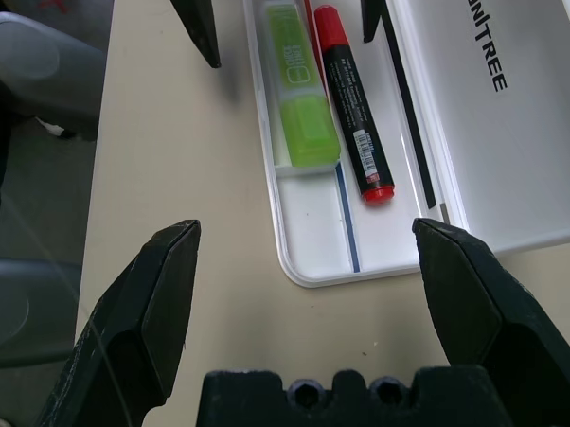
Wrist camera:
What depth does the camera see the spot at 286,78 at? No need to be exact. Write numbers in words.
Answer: twenty centimetres
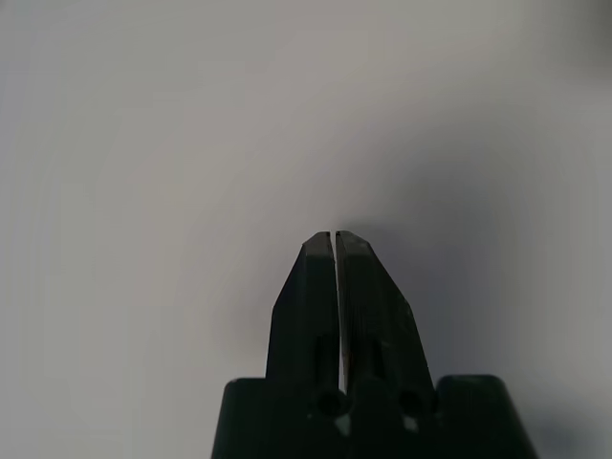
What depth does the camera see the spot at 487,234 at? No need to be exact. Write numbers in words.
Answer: twelve centimetres
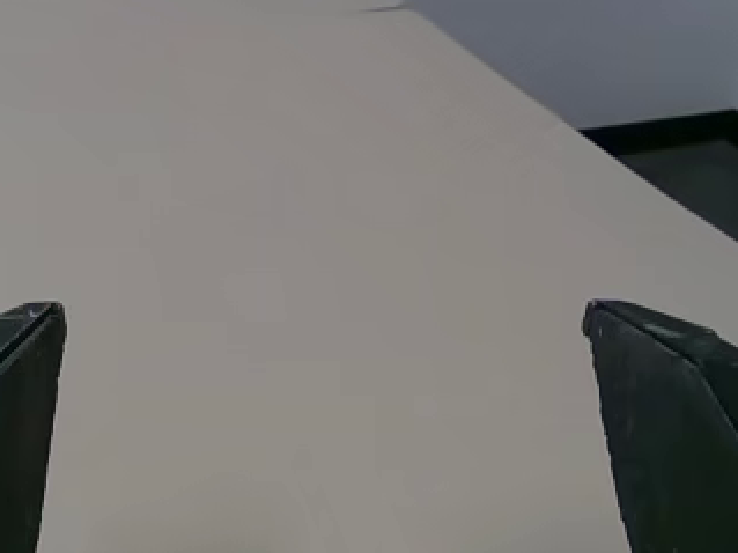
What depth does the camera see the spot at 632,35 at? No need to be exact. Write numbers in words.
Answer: one hundred fifty-six centimetres
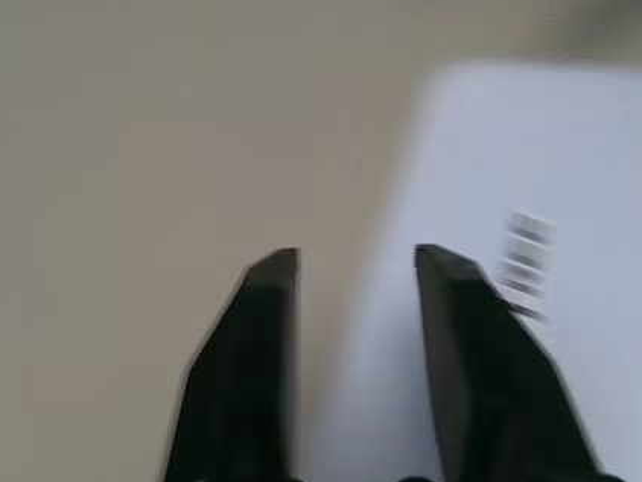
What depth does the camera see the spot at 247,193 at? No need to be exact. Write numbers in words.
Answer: twenty-three centimetres
